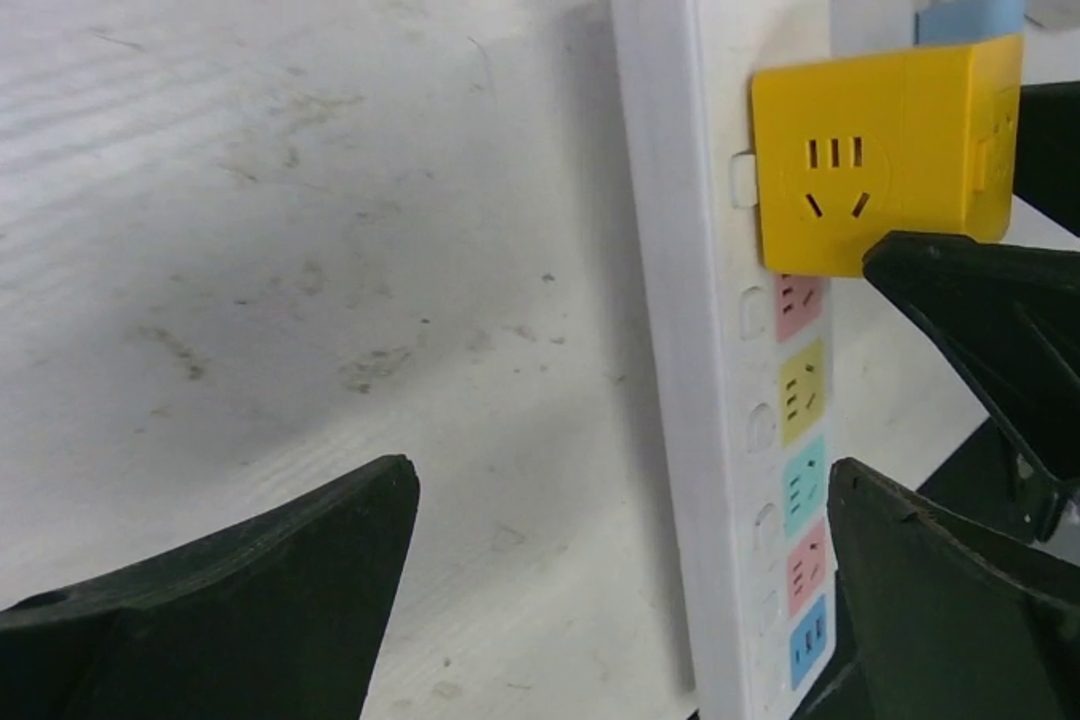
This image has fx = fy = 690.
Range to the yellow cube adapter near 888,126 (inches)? 6.9 inches
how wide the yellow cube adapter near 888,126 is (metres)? 0.044 metres
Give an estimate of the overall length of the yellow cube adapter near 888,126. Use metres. 0.071 metres
